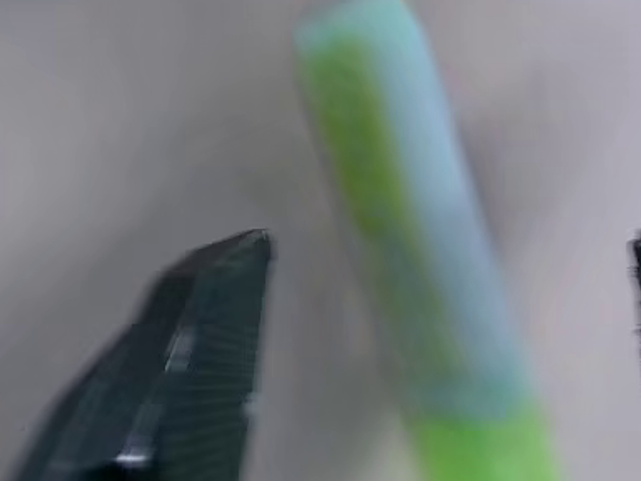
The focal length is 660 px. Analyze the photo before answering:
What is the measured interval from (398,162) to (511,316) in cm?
3.8

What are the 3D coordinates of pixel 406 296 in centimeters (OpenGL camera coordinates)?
(1.6, -1.0, -12.1)

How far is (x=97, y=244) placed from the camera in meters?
0.106

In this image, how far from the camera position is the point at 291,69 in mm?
120

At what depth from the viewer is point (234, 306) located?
3.34 inches

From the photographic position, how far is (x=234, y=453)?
82mm

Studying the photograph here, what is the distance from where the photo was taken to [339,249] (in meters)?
0.120

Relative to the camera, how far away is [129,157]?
0.109 m

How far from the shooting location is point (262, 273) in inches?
4.00

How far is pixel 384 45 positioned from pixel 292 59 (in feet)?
0.060

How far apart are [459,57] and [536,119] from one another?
0.023m

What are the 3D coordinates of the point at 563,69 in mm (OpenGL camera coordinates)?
(57, 40, -147)

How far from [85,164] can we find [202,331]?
4.6cm

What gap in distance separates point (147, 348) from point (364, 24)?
0.080m

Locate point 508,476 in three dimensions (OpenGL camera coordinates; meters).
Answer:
(0.035, -0.043, -0.122)

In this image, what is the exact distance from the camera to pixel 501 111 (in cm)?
13.6

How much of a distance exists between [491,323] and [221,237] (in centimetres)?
5.3

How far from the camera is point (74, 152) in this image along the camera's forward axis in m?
0.106
